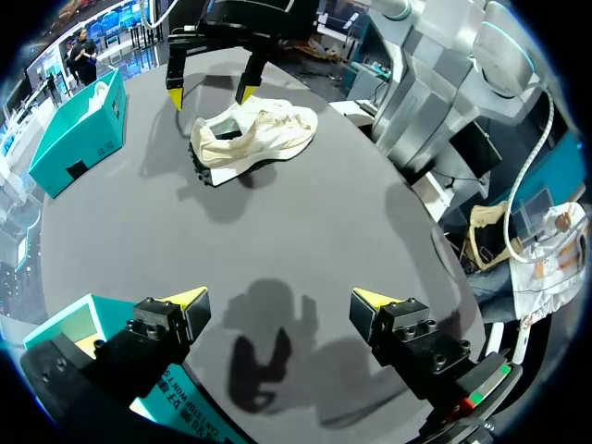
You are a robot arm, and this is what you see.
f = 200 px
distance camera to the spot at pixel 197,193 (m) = 0.327
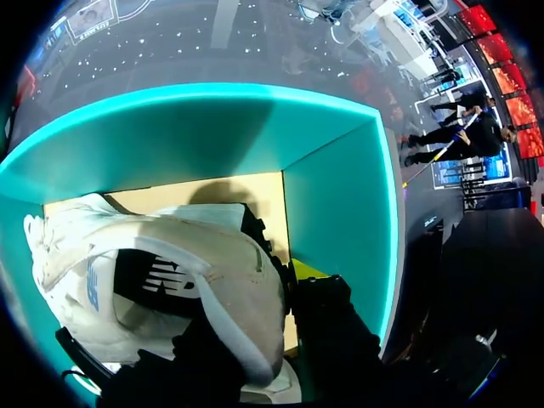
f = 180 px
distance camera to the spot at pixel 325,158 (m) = 0.127
